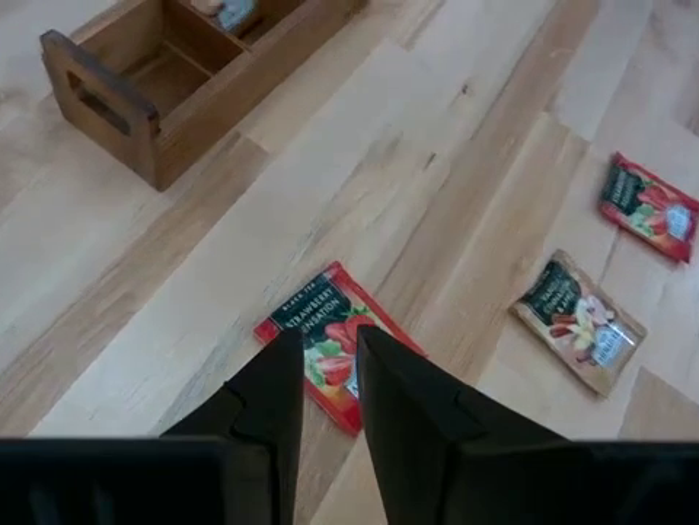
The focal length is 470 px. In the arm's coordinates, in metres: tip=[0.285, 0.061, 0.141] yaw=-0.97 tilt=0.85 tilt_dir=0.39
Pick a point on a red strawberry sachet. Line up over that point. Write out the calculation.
Red strawberry sachet: at (644, 203)
Where the gripper would land: (245, 434)
Offset right in the picture: about 0.281 m
Offset up in the picture: about 0.163 m
Picture right, in the arm's axes = (cos(yaw), sin(yaw)) = (cos(-0.97), sin(-0.97)) = (0.565, -0.825)
Picture up, in the arm's axes = (-sin(yaw), cos(yaw)) = (0.825, 0.565)
Move = offset right * picture right + offset up * picture up = 0.281 * (0.565, -0.825) + 0.163 * (0.825, 0.565) = (0.293, -0.140) m
New position = tip + move = (0.285, 0.061) + (0.293, -0.140) = (0.578, -0.079) m
Distance to move = sqrt(0.293^2 + (-0.140)^2) = 0.325 m
Lined up already (within 0.02 m)? 0.325 >= 0.02, so no
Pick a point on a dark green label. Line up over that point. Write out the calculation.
Dark green label: at (554, 296)
Where the gripper would land: (245, 434)
Offset right in the picture: about 0.190 m
Offset up in the picture: about 0.084 m
Picture right, in the arm's axes = (cos(yaw), sin(yaw)) = (cos(-0.97), sin(-0.97)) = (0.565, -0.825)
Picture up, in the arm's axes = (-sin(yaw), cos(yaw)) = (0.825, 0.565)
Move = offset right * picture right + offset up * picture up = 0.190 * (0.565, -0.825) + 0.084 * (0.825, 0.565) = (0.177, -0.109) m
New position = tip + move = (0.285, 0.061) + (0.177, -0.109) = (0.462, -0.048) m
Distance to move = sqrt(0.177^2 + (-0.109)^2) = 0.208 m
Lined up already (within 0.02 m)? 0.208 >= 0.02, so no
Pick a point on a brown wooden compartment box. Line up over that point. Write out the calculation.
Brown wooden compartment box: at (162, 78)
Where the gripper would land: (245, 434)
Offset right in the picture: about -0.065 m
Offset up in the picture: about 0.208 m
Picture right, in the arm's axes = (cos(yaw), sin(yaw)) = (cos(-0.97), sin(-0.97)) = (0.565, -0.825)
Picture up, in the arm's axes = (-sin(yaw), cos(yaw)) = (0.825, 0.565)
Move = offset right * picture right + offset up * picture up = -0.065 * (0.565, -0.825) + 0.208 * (0.825, 0.565) = (0.135, 0.171) m
New position = tip + move = (0.285, 0.061) + (0.135, 0.171) = (0.420, 0.232) m
Distance to move = sqrt(0.135^2 + 0.171^2) = 0.218 m
Lined up already (within 0.02 m)? 0.218 >= 0.02, so no
